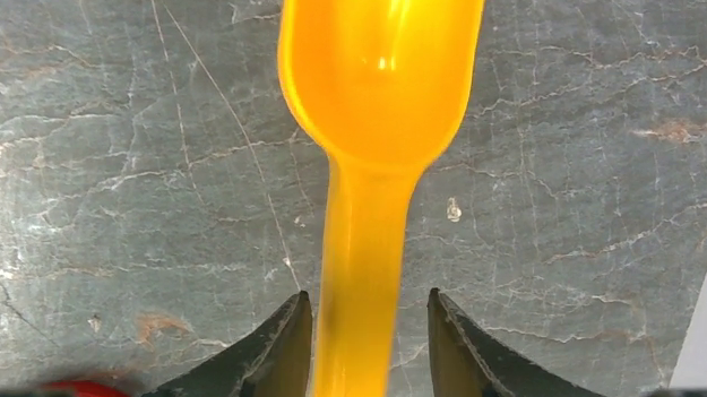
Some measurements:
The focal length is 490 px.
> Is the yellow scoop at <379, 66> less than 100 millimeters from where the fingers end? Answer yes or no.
Yes.
